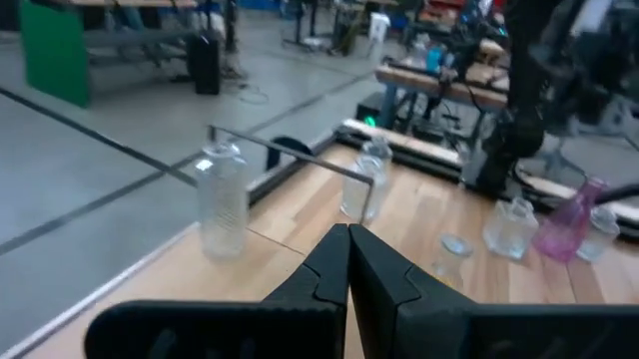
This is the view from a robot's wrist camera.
The distance from the camera to pixel [563, 246] is 0.53 meters.
Ranking pixel [14, 134] and pixel [227, 110] by depth, the farther comes out as pixel [227, 110].
Measured from the camera, pixel [101, 112] is 2.70 meters away.
The range from the camera to pixel [28, 105] is 2.62 meters.
